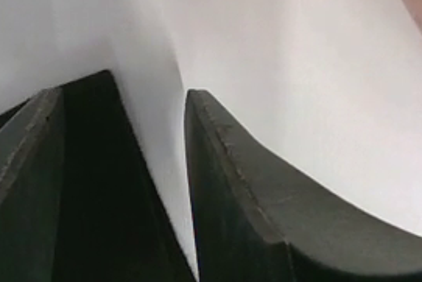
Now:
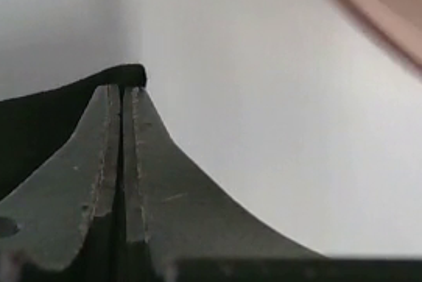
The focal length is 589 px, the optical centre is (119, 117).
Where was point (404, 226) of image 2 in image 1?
out of view
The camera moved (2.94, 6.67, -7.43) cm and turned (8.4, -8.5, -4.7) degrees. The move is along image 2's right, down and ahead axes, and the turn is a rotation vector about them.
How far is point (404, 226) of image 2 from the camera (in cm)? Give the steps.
In image 1: out of view, so can't triangulate
Estimated depth ≈ 24.4 cm
